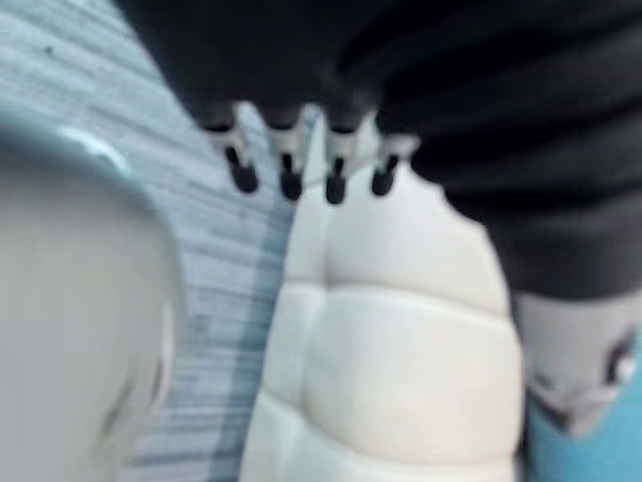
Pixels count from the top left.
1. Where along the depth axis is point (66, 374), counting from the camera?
It's about 12.9 centimeters away.
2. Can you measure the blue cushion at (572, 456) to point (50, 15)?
roughly 100.1 centimeters
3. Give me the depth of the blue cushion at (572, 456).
The depth is 38.6 centimeters.
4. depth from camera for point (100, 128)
50.1 centimeters or so.
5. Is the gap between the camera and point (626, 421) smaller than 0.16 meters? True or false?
False.
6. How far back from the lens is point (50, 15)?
47.4 centimeters.
